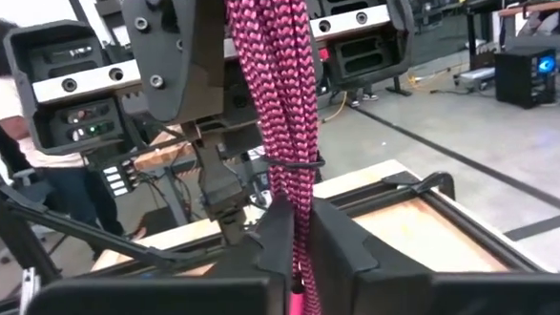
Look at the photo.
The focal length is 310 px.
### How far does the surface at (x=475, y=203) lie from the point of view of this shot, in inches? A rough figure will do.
73 in or so.

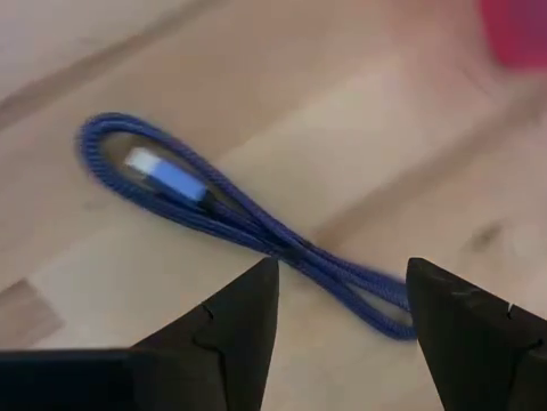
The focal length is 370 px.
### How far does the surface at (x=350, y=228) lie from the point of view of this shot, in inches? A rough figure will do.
6 in or so.

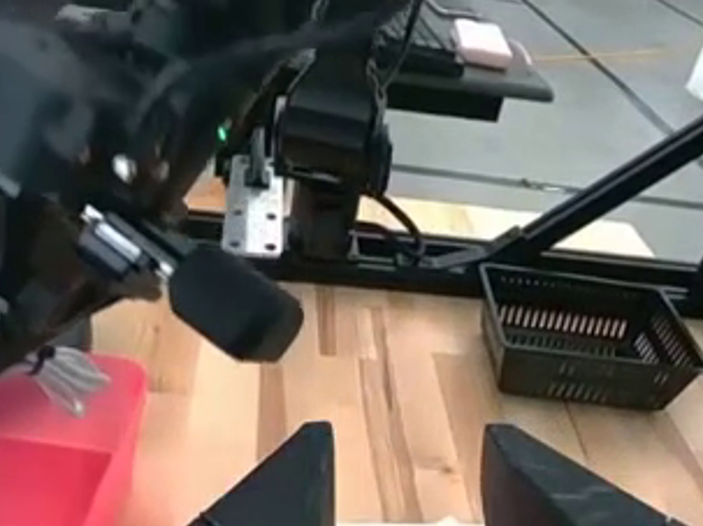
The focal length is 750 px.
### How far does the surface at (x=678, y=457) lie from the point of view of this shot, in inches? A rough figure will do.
21 in or so.

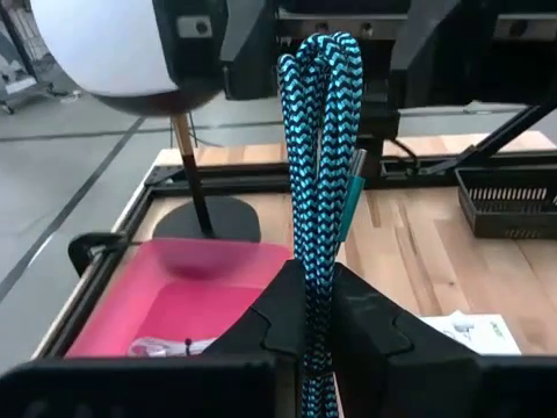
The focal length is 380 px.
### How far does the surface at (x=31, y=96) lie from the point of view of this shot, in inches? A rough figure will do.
156 in or so.

